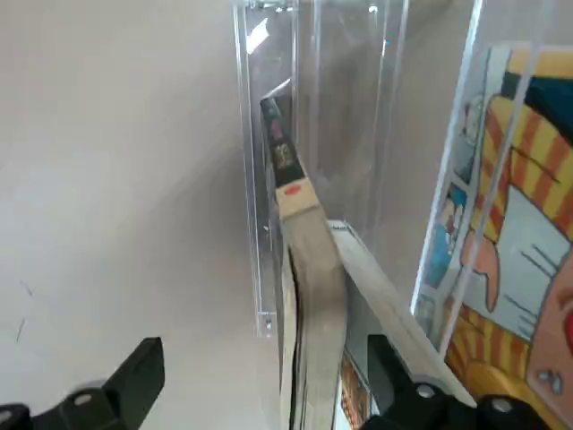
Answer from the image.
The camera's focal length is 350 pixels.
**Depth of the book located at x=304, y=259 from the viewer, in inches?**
About 4.2 inches

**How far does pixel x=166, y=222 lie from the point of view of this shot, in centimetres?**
About 34.3 centimetres

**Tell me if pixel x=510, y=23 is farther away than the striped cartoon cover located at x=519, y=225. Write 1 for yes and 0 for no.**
1

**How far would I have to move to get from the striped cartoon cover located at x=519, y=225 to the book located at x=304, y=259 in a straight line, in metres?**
About 0.067 metres

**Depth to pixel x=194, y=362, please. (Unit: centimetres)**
About 43.9 centimetres

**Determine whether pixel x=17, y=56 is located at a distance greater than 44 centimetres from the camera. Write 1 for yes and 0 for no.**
0

